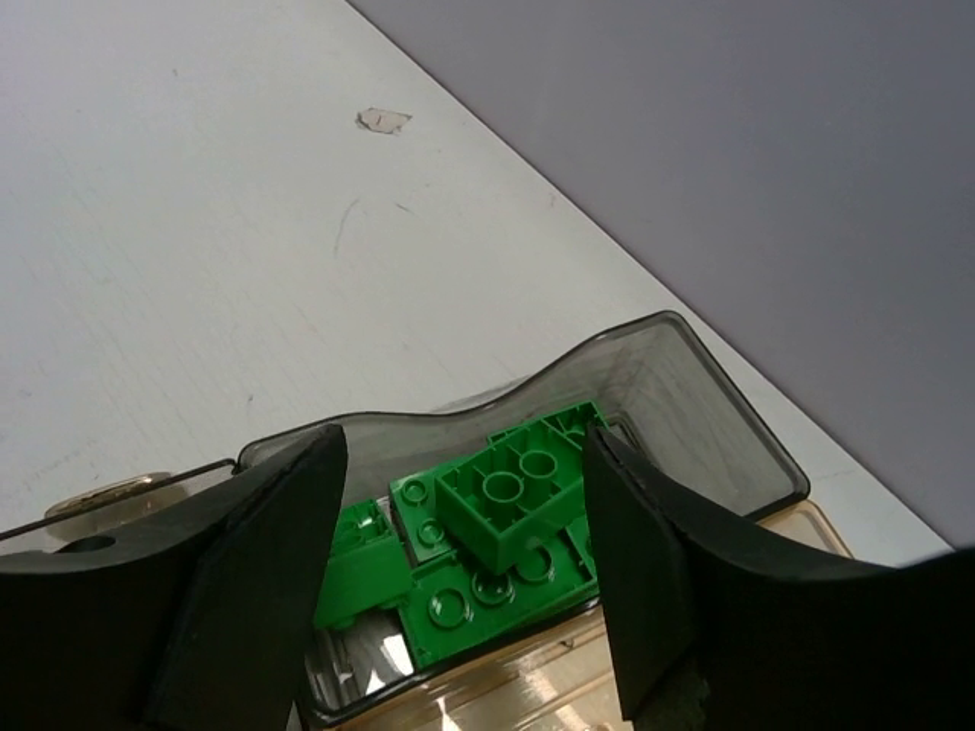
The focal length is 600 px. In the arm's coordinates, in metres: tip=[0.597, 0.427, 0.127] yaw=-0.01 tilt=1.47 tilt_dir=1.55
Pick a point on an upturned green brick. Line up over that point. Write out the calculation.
Upturned green brick: pixel (509, 495)
Where the gripper would land: (445, 506)
Gap right in the image ≈ 0.020 m
Gap up in the image ≈ 0.006 m
Image right, in the arm's axes = (cos(yaw), sin(yaw)) = (cos(-0.01), sin(-0.01)) = (1.000, -0.010)
Image up, in the arm's axes = (-sin(yaw), cos(yaw)) = (0.010, 1.000)
Move = gap right × image right + gap up × image up = 0.020 × (1.000, -0.010) + 0.006 × (0.010, 1.000) = (0.020, 0.006) m
New position = tip + move = (0.597, 0.427) + (0.020, 0.006) = (0.617, 0.433) m
Distance to move = √(0.020² + 0.006²) = 0.021 m
Already lined up (within 0.02 m)? 0.021 ≥ 0.02, so no
